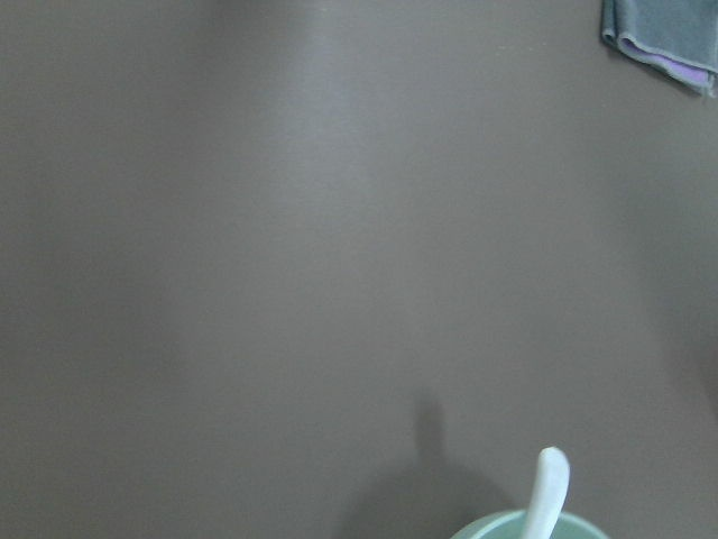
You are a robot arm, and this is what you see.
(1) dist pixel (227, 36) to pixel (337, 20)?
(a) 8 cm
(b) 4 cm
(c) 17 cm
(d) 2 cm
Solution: a
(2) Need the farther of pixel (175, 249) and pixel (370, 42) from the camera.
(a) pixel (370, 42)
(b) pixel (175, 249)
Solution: a
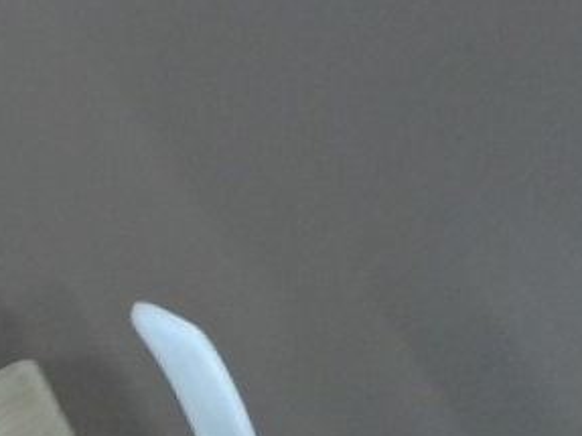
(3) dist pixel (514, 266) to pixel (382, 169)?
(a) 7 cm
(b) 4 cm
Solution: b
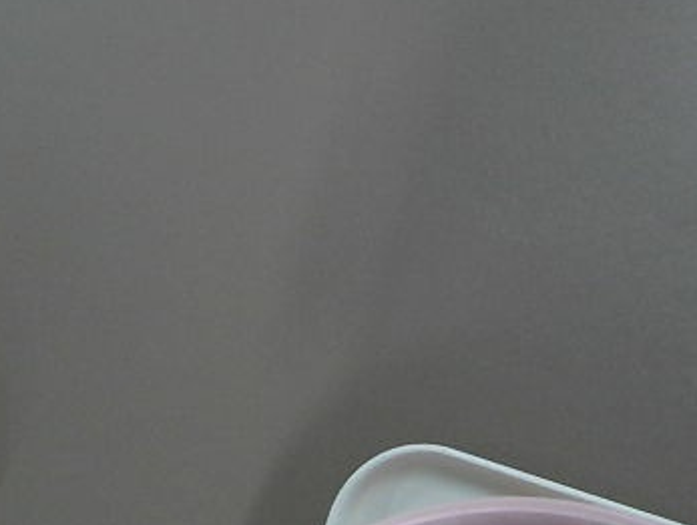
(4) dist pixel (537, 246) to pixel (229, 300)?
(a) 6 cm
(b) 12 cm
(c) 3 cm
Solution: b
